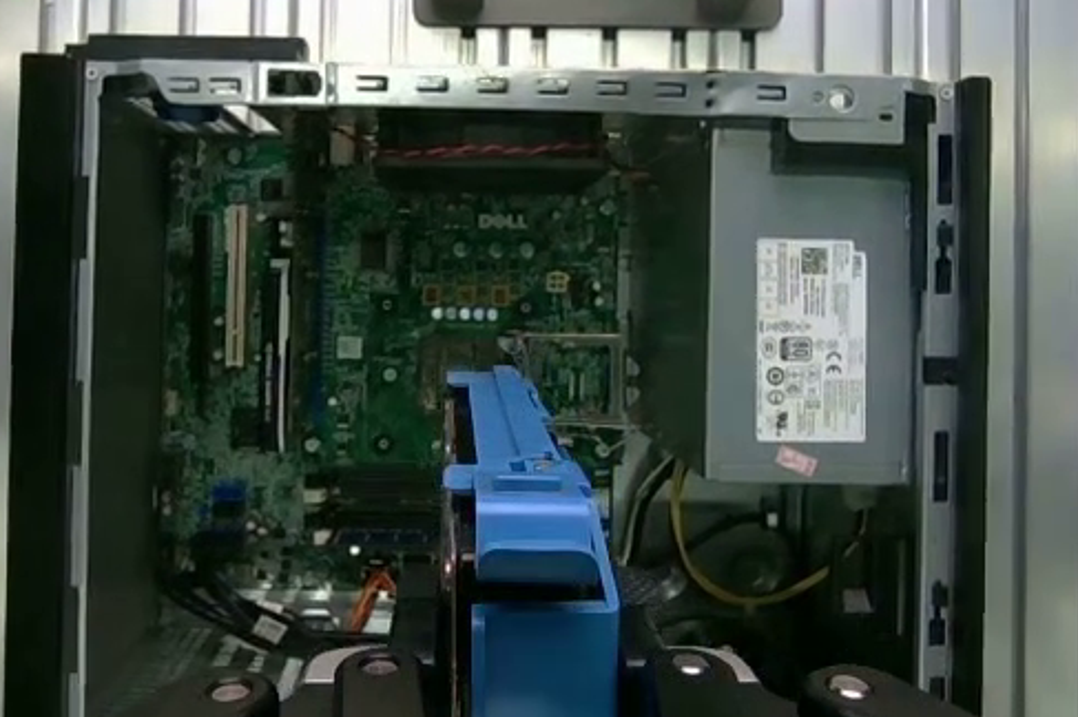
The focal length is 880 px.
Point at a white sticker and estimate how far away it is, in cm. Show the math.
Location: (809, 279)
Endpoints: (809, 442), (812, 240)
Span in the image = √((812 - 809)² + (442 - 240)²) = 202 px
Actual span ≈ 7.7 cm
Distance = focal length × actual span / span in the image = 880 × 7.7 / 202 = 33.5 cm
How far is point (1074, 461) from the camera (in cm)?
49.8
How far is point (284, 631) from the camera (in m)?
0.401
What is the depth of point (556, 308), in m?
0.476
